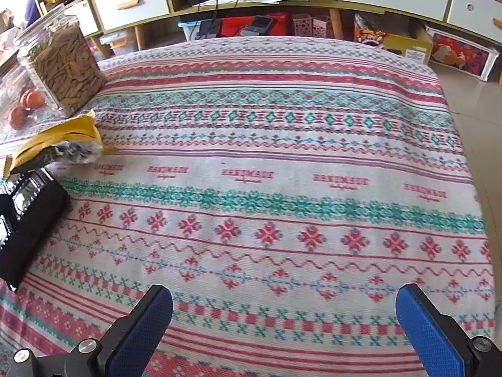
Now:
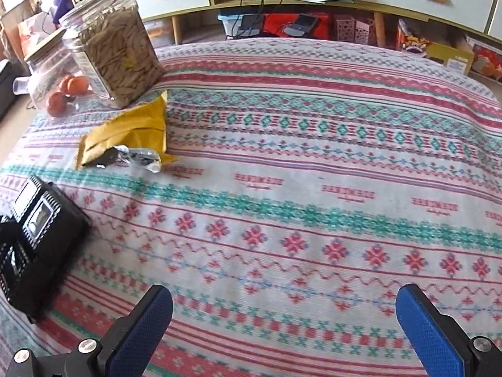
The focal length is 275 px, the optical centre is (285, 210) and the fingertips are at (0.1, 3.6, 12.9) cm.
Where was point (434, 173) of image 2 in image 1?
[344, 148]
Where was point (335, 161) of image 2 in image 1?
[238, 146]
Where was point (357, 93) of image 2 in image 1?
[274, 81]
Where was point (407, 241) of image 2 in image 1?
[304, 217]
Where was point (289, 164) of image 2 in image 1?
[195, 153]
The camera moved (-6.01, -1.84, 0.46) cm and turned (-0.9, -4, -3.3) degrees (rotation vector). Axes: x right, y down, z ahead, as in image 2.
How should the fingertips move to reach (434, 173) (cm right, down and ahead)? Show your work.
Same point in image 1: (344, 148)
Lens distortion: too large to triangulate
Depth ≈ 20.4 cm
Right of the camera ≈ 12.5 cm
Down from the camera ≈ -3.1 cm
From the fingertips = (right, down, depth) − fingertips = (12.5, -3.1, 20.4) − (0.1, 3.6, 12.9) = (12.4, -6.7, 7.5) cm
Is that point where the fingertips would close? no
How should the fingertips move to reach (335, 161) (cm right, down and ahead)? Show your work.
Same point in image 1: (238, 146)
Lens distortion: small
Corrected for the turn = (238, 146) rotated by (0.9, 4, 3.3) degrees = (261, 140)
Shift in x = 261 − 335 = -74 px
Pixels from centre = 261 − 285 = -24 px
Depth = (focal length × move right − pixels from centre × move ahead) ÷ shift = (275 × (-6.01) − (-24) × 0.46) ÷ (-74) = (-1652.75 − (-11.04)) ÷ (-74) = -1641.71 ÷ (-74) = 22.2 cm
Right of the camera = (x − centre x) × depth ÷ focal length = (335 − 285) × 22.2 ÷ 275 = 4.0 cm
Down from the camera = (y − centre y) × depth ÷ focal length = (161 − 210) × 22.2 ÷ 275 = -4.0 cm
From the fingertips = (right, down, depth) − fingertips = (4.0, -4.0, 22.2) − (0.1, 3.6, 12.9) = (3.9, -7.6, 9.3) cm
Is that point where the fingertips would close? no
